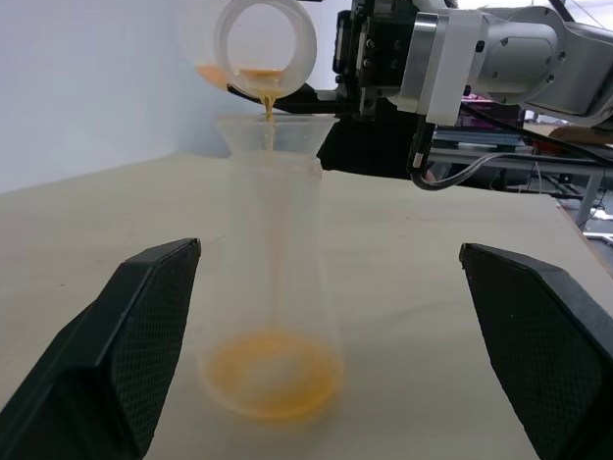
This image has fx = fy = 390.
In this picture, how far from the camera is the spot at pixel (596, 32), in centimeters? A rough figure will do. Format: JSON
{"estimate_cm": 23}
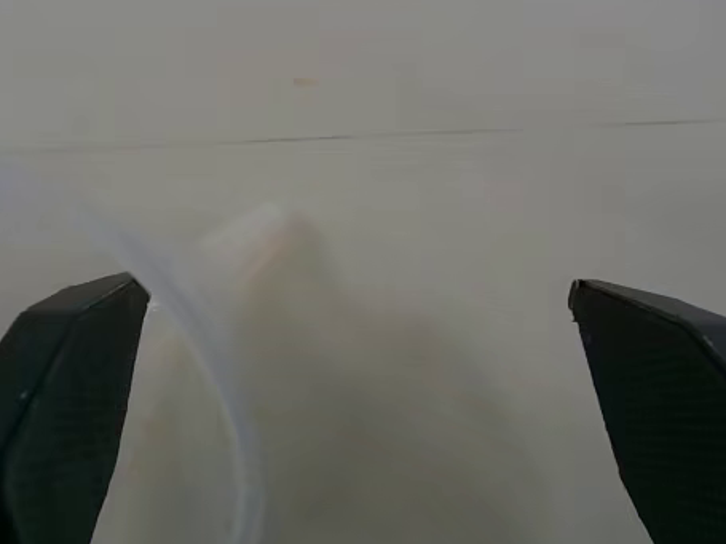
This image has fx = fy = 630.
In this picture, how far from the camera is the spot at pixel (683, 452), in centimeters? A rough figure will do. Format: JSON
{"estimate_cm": 7}
